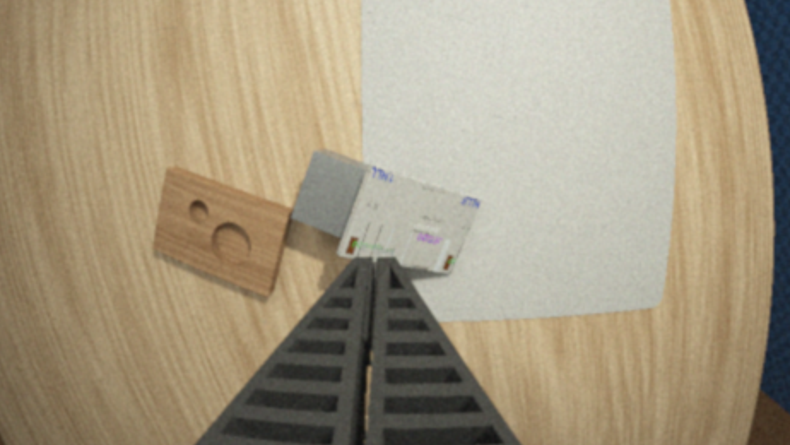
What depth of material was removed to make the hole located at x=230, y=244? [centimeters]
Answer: Approx. 1 cm
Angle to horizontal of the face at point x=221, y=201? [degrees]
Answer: Approx. 1°
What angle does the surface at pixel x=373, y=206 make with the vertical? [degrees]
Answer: Approx. 56°
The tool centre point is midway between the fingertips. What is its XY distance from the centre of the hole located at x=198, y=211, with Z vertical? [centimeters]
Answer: Approx. 14 cm
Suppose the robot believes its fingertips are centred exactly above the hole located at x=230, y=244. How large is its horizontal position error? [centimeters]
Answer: Approx. 12 cm
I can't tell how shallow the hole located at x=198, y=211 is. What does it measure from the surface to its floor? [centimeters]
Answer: Approx. 1 cm
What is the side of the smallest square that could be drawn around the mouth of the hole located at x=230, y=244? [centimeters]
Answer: Approx. 3 cm
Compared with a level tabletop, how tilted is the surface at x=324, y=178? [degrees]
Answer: Approx. 0°
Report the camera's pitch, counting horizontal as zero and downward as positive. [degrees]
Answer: Approx. 78°
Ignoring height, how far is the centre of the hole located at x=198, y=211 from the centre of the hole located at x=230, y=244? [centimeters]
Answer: Approx. 3 cm
